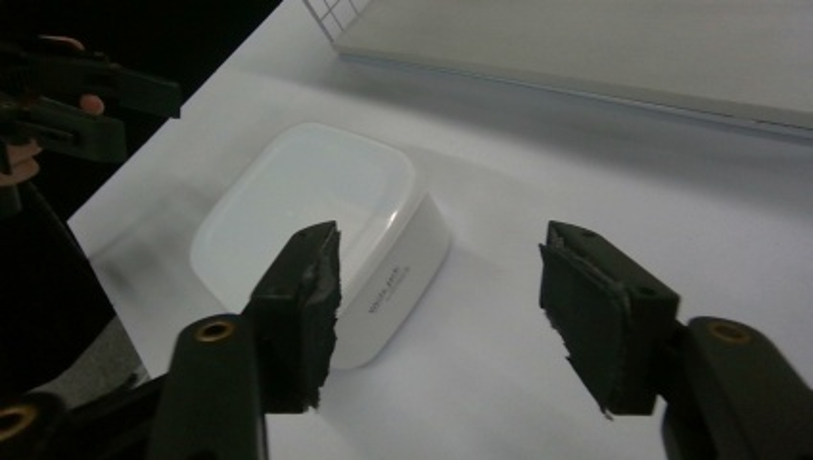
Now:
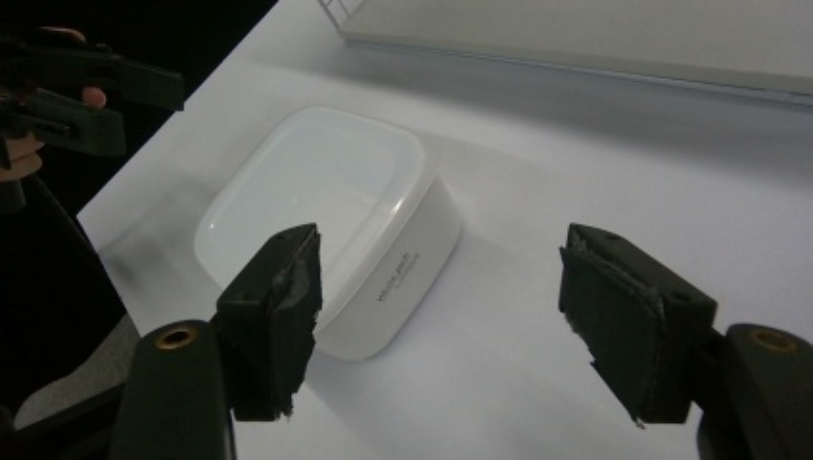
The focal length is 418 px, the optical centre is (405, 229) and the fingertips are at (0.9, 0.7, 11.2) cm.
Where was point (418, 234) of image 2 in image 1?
[409, 248]
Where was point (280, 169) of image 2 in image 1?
[277, 182]
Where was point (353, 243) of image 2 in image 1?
[348, 255]
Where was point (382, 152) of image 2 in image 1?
[375, 168]
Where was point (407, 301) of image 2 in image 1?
[397, 312]
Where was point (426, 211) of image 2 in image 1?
[417, 226]
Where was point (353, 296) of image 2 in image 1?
[348, 306]
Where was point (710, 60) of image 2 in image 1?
[686, 87]
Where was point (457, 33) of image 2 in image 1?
[449, 51]
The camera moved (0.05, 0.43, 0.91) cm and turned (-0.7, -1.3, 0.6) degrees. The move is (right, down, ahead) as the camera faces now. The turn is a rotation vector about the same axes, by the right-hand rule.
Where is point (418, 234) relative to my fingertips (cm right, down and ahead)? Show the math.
In image 1: (409, 248)
Lens distortion: small
With the camera's turn undone = (409, 248) rotated by (0.7, 1.3, -0.6) degrees = (419, 243)
Parallax in y = 243 - 234 = 9 px, too small to triangulate
Depth by eye ~ 20.0 cm
Right of the camera = (x - centre x) * depth / focal length = (418 - 405) * 20.0 / 418 = 0.6 cm
Down from the camera = (y - centre y) * depth / focal length = (234 - 229) * 20.0 / 418 = 0.2 cm
Offset = (right, down, depth) - fingertips = (0.6, 0.2, 20.0) - (0.9, 0.7, 11.2) = (-0.3, -0.5, 8.8) cm
Would the fingertips close on that exact spot? no
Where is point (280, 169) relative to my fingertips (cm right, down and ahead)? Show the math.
In image 1: (277, 182)
Lens distortion: small
With the camera's turn undone = (277, 182) rotated by (0.7, 1.3, -0.6) degrees = (287, 178)
Parallax in y = 178 - 169 = 9 px, too small to triangulate
Depth by eye ~ 22.9 cm
Right of the camera = (x - centre x) * depth / focal length = (280 - 405) * 22.9 / 418 = -6.8 cm
Down from the camera = (y - centre y) * depth / focal length = (169 - 229) * 22.9 / 418 = -3.3 cm
Offset = (right, down, depth) - fingertips = (-6.8, -3.3, 22.9) - (0.9, 0.7, 11.2) = (-7.7, -4.0, 11.7) cm
Would the fingertips close on that exact spot? no
